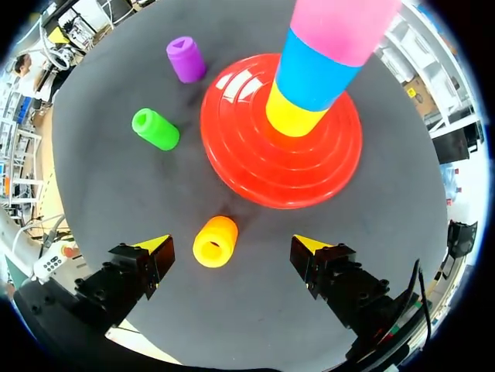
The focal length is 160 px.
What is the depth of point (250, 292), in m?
0.143
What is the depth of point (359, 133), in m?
0.125
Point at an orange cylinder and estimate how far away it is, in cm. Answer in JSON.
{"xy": [215, 242], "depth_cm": 10.1}
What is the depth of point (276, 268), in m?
0.143
